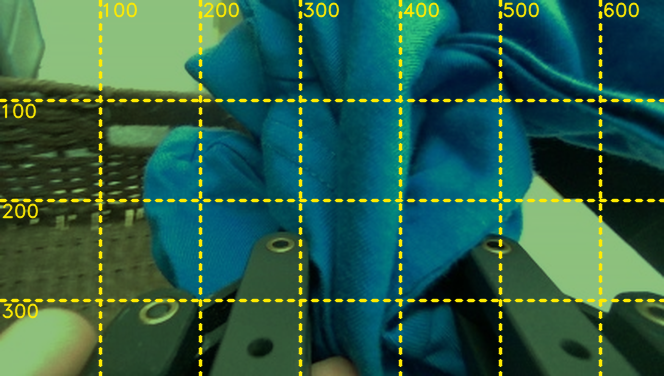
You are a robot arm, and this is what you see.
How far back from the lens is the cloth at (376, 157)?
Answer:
about 74 millimetres
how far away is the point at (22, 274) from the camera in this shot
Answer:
about 249 millimetres
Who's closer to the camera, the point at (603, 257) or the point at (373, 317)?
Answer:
the point at (373, 317)
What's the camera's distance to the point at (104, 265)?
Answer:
about 270 millimetres
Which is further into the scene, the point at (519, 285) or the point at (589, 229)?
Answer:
the point at (589, 229)
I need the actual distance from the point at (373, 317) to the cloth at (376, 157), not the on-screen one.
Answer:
about 33 millimetres
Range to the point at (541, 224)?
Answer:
about 479 millimetres
